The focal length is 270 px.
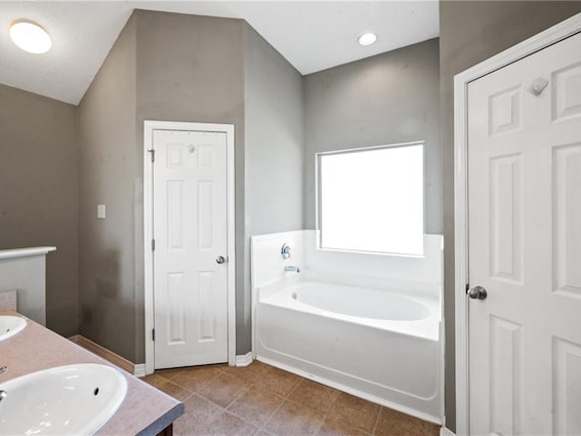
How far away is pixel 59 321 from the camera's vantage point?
8.39 ft

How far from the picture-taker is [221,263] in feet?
7.36

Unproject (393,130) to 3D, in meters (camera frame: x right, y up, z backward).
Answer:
(1.03, 0.88, -2.76)

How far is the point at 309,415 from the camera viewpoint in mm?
1726

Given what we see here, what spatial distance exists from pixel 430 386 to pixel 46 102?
403cm

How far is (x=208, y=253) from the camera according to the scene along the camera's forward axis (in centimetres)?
223

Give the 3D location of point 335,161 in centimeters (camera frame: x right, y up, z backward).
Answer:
(51, 65, -312)

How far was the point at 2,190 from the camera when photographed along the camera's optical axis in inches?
89.9

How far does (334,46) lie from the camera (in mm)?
2667

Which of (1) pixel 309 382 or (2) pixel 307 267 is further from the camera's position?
(2) pixel 307 267

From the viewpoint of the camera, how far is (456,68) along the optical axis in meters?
1.52

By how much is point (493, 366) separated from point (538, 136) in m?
1.10

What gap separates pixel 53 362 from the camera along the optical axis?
838 millimetres

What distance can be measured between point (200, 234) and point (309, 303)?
140cm

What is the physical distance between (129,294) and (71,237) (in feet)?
3.82

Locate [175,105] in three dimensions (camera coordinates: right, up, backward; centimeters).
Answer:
(-94, 92, -213)

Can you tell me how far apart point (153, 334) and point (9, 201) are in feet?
6.04

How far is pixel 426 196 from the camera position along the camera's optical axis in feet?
8.69

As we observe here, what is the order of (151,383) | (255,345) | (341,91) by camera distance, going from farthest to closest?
(341,91) > (255,345) > (151,383)

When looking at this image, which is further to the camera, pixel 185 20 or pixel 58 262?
pixel 58 262

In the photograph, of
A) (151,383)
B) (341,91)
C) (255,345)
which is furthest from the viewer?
(341,91)

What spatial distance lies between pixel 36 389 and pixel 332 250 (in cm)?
260
